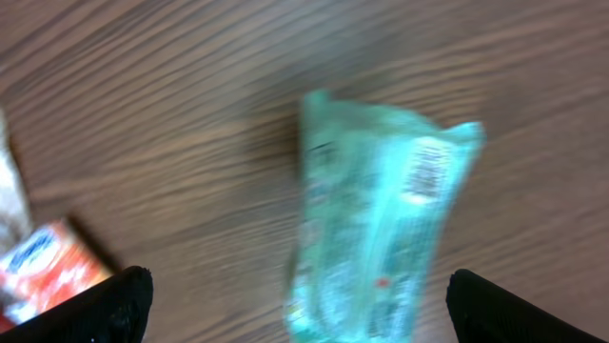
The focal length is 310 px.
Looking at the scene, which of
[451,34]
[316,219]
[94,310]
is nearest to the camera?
[94,310]

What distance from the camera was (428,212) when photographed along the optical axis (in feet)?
0.464

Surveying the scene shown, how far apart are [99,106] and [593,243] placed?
415 mm

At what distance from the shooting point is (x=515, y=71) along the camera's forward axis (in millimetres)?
223

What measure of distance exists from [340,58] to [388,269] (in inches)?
5.89

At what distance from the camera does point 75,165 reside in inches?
9.73

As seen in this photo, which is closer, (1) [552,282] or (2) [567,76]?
(2) [567,76]

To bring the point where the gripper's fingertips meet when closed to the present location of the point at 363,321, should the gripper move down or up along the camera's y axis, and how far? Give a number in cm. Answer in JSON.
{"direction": "down", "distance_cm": 3.9}

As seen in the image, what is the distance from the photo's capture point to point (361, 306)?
0.149 metres

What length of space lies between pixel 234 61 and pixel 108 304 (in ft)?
0.616

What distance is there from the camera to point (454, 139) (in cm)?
14.1

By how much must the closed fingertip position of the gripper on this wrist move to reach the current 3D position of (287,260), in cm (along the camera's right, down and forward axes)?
(-1.2, 4.3, 17.1)

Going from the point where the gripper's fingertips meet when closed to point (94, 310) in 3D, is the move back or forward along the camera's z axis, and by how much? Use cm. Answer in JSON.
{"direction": "back", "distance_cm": 2.5}

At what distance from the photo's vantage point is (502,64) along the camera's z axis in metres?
0.222

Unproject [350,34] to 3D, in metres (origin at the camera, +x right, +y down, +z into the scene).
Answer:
(0.035, -0.096, 0.219)

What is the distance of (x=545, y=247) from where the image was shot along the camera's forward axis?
258 mm

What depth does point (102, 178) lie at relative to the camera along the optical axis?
250mm

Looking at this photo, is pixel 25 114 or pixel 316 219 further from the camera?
pixel 25 114

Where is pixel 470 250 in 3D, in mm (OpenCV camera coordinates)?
(143, 68, 260)

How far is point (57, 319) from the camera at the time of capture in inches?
2.43

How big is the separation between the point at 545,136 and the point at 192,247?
0.974ft

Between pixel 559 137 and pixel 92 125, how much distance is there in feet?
1.186

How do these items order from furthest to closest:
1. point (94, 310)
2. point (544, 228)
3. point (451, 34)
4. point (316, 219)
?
1. point (544, 228)
2. point (451, 34)
3. point (316, 219)
4. point (94, 310)

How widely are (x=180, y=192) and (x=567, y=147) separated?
12.10 inches

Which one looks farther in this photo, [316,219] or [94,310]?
[316,219]

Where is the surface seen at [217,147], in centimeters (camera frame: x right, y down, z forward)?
(-6.6, -1.8, 24.1)

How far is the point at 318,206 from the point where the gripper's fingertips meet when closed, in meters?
0.047
